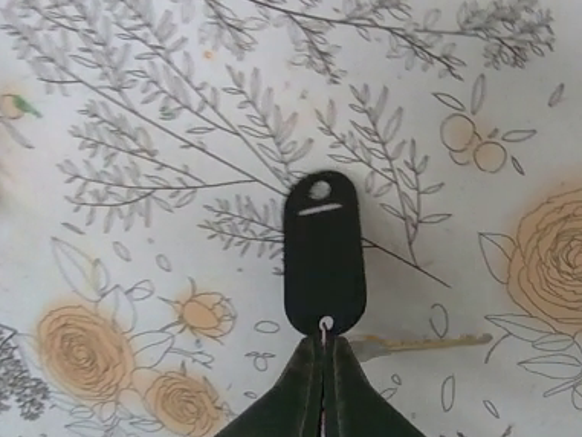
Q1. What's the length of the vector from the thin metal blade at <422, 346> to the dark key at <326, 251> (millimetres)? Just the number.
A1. 45

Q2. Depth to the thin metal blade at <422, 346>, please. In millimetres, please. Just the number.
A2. 177

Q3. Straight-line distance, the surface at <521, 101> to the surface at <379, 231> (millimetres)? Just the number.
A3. 51

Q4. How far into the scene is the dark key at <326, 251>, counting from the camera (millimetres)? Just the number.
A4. 160

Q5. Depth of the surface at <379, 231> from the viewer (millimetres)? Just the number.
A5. 171

